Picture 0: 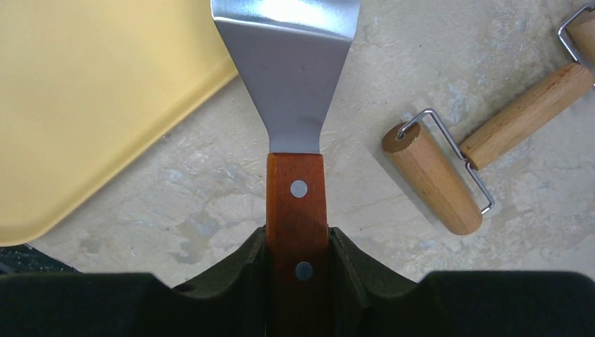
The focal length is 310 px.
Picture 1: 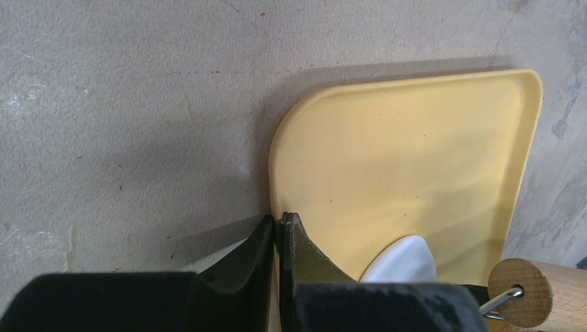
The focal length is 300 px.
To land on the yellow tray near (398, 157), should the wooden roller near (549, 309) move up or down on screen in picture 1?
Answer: up
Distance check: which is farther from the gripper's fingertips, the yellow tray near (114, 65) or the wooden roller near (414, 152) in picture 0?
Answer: yellow tray
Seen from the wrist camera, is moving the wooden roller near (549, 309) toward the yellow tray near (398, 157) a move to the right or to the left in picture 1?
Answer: left
